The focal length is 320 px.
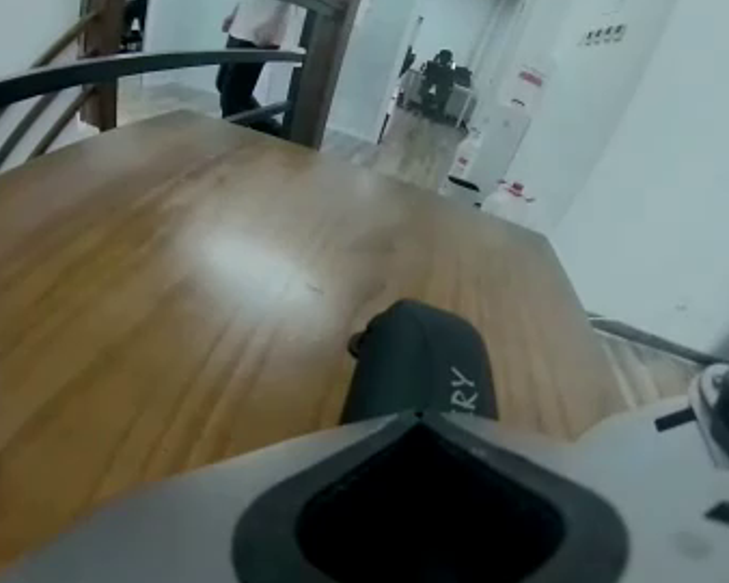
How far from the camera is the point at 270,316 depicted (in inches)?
8.08

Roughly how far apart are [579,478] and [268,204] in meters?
0.31

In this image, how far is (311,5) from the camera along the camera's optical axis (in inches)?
32.39

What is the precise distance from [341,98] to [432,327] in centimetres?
354.1

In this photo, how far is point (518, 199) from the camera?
1.65 metres

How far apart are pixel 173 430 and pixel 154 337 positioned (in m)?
0.06

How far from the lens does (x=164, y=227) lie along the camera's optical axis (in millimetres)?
236

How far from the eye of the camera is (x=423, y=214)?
1.253 ft

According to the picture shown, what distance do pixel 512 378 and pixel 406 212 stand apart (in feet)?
0.76

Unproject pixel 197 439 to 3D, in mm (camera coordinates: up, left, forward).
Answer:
(-68, 77, 139)

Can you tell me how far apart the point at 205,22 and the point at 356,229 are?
13.001 ft

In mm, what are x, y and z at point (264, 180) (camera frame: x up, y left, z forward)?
(119, 112, 341)

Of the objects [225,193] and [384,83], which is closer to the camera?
[225,193]

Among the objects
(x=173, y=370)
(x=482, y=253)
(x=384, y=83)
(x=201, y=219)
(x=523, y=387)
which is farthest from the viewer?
(x=384, y=83)

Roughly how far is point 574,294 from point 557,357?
0.436 feet

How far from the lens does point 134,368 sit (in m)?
0.15

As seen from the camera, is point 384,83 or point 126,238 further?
point 384,83

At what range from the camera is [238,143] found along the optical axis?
15.83 inches

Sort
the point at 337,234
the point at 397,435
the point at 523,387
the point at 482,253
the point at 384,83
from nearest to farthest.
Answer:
the point at 397,435 → the point at 523,387 → the point at 337,234 → the point at 482,253 → the point at 384,83

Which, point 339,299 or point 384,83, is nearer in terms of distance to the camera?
point 339,299

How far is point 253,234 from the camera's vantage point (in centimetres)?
26.2

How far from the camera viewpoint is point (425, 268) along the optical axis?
29.1cm

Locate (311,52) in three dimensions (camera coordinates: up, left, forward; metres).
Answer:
(0.915, 0.229, 1.076)
